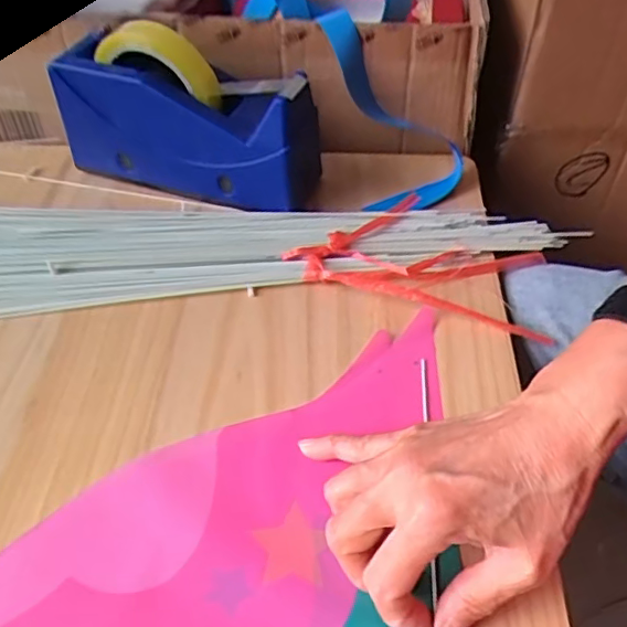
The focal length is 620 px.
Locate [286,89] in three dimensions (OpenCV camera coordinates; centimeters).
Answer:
(-2.0, -16.7, 46.2)

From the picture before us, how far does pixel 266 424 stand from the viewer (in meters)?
0.370

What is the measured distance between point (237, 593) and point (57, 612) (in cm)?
8.8

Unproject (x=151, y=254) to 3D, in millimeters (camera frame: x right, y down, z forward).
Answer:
(-121, -44, 461)

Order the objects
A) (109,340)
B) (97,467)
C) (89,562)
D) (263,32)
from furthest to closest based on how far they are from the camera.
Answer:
1. (263,32)
2. (109,340)
3. (97,467)
4. (89,562)

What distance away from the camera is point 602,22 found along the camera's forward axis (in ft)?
1.601

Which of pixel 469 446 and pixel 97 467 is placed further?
pixel 97 467

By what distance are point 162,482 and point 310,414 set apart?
0.308ft

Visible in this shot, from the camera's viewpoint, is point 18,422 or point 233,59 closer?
point 18,422

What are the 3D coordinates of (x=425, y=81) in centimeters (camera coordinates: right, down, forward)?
(9.5, -19.7, 52.4)

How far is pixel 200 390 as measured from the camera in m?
0.389

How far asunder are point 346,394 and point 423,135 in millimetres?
270

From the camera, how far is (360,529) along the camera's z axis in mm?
285

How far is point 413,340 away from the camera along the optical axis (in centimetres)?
40.6

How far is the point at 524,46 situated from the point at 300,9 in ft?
0.897

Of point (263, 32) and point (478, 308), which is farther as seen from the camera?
point (263, 32)

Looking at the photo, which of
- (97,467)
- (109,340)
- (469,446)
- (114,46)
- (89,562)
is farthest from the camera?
(114,46)

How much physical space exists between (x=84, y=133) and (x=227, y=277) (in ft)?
0.629

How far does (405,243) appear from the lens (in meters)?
0.459

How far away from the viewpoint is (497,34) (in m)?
0.516

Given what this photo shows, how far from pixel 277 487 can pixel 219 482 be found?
0.107ft

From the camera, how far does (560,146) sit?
0.574m

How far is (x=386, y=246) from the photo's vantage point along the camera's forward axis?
456 mm
